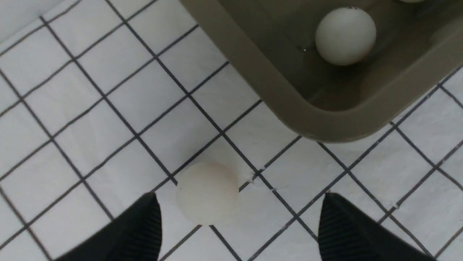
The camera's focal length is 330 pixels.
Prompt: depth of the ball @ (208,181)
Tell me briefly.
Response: Its depth is about 20.0 cm.

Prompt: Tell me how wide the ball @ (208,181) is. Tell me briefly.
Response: 4.1 cm wide.

